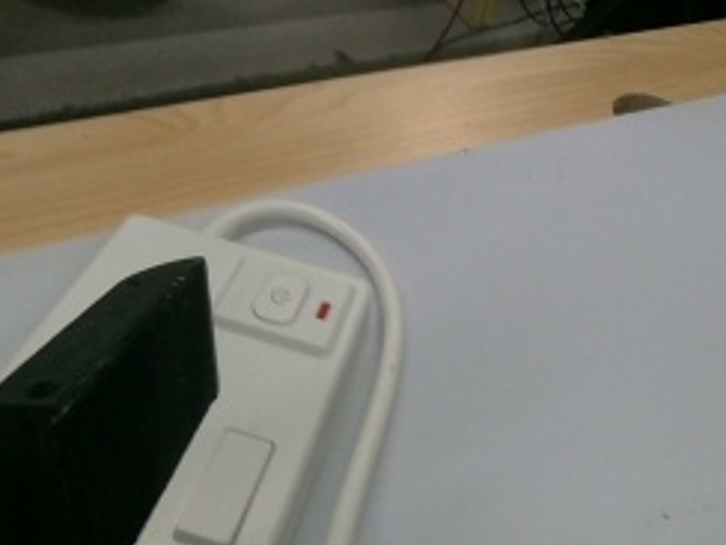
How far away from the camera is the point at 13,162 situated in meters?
0.297

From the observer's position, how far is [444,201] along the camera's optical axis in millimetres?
275

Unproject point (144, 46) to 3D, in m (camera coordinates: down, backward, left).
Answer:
(-0.498, -1.439, 0.479)

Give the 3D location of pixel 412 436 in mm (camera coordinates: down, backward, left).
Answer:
(52, -206, -16)

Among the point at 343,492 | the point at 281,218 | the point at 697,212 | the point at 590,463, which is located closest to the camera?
the point at 343,492

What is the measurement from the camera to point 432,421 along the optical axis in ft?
0.687

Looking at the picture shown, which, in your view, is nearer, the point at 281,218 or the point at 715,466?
the point at 715,466

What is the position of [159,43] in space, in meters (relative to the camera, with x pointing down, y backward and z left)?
(-0.509, -1.450, 0.450)

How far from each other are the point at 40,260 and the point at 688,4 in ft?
4.292

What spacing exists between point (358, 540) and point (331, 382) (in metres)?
0.045

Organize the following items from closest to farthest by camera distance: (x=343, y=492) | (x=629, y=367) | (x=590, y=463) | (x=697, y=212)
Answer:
(x=343, y=492)
(x=590, y=463)
(x=629, y=367)
(x=697, y=212)

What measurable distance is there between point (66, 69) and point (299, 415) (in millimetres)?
1402

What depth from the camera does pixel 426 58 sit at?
1509 millimetres

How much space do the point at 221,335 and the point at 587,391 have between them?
0.124m

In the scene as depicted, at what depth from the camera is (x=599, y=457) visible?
0.205 metres

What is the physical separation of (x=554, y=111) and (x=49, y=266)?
272mm

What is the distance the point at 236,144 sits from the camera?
31.9cm

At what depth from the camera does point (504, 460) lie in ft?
0.664

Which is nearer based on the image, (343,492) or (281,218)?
(343,492)

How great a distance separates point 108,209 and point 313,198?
0.295ft

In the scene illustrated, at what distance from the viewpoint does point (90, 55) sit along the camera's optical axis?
140.1 centimetres

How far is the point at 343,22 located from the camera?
157.5 cm

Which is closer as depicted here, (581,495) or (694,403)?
(581,495)
